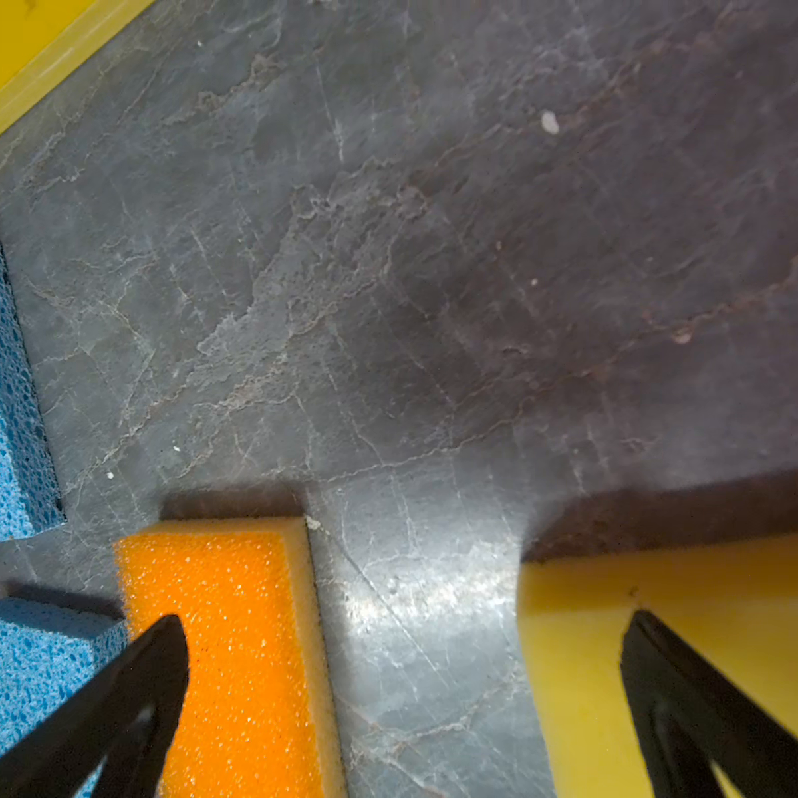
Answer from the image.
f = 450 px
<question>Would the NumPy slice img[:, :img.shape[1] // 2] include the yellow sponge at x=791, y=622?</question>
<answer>No</answer>
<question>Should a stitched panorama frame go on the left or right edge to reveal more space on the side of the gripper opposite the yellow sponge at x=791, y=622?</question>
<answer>Left</answer>
